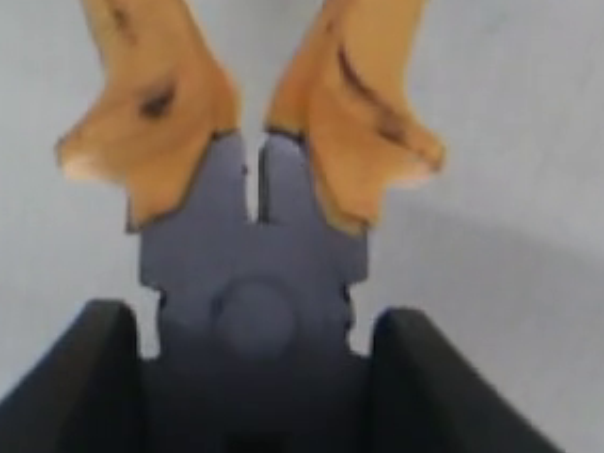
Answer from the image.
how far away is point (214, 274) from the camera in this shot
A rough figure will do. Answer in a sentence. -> Point (214, 274) lies at roughly 0.11 metres from the camera.
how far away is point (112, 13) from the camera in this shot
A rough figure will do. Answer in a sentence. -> Point (112, 13) lies at roughly 0.10 metres from the camera.
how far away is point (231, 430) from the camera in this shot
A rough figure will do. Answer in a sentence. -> Point (231, 430) lies at roughly 0.11 metres from the camera.
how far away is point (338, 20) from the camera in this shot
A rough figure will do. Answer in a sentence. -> Point (338, 20) lies at roughly 0.11 metres from the camera.
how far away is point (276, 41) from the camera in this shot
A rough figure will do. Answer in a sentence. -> Point (276, 41) lies at roughly 0.18 metres from the camera.
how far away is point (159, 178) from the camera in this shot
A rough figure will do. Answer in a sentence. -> Point (159, 178) lies at roughly 0.11 metres from the camera.
